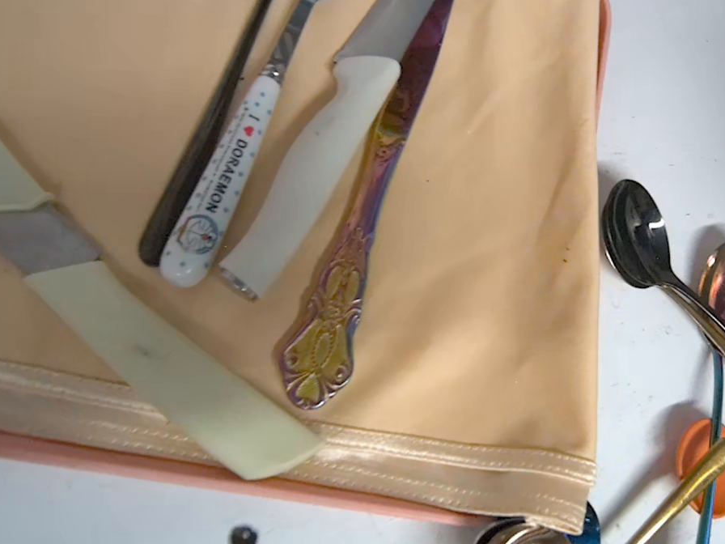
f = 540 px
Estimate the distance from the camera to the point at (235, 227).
9.0 inches
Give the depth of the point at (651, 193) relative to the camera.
10.2 inches
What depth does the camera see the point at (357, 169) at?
9.4 inches
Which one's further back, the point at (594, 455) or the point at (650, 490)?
the point at (650, 490)
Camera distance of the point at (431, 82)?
10.0 inches
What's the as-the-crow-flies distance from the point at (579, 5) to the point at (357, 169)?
5.4 inches
